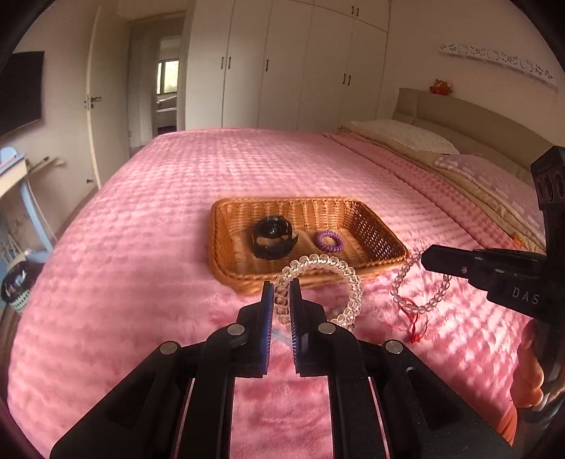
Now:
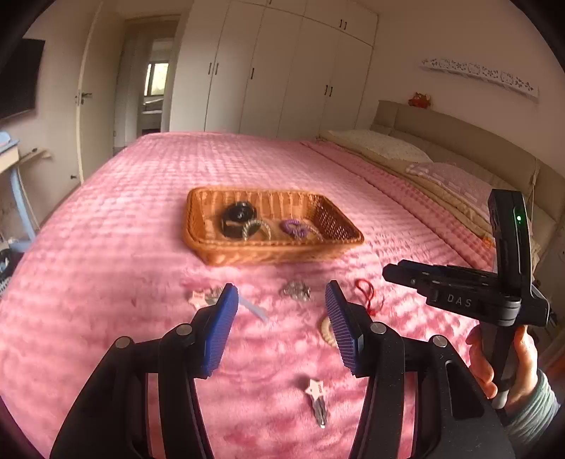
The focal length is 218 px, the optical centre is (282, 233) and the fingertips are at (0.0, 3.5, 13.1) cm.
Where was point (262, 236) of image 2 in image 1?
[298, 254]
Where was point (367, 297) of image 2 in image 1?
[411, 320]
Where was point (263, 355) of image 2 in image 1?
[308, 398]
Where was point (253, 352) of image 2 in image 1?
[297, 396]
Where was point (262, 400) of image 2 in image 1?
[307, 445]
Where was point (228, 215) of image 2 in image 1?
[258, 231]
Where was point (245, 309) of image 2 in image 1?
[286, 346]
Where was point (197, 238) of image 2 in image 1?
[227, 271]
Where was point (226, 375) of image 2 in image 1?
[270, 423]
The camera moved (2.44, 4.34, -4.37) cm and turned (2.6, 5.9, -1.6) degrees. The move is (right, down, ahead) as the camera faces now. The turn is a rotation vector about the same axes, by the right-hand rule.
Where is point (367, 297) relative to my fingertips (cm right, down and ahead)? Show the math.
In image 1: (411, 320)
Lens distortion: too large to triangulate
Estimated depth ~ 32.0 cm
Right of the camera ~ 13.7 cm
Down from the camera ~ 10.3 cm
Offset = (right, down, depth) - fingertips = (13.7, 10.3, 32.0) - (0.0, 3.5, 13.1) = (13.7, 6.8, 18.9) cm
Would the fingertips close on that exact spot? no
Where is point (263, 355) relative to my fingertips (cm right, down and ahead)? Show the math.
In image 1: (308, 398)
Lens distortion: too large to triangulate
Estimated depth ~ 21.1 cm
Right of the camera ~ -2.1 cm
Down from the camera ~ 13.3 cm
Offset = (right, down, depth) - fingertips = (-2.1, 13.3, 21.1) - (0.0, 3.5, 13.1) = (-2.1, 9.8, 8.0) cm
Would the fingertips close on that exact spot? no
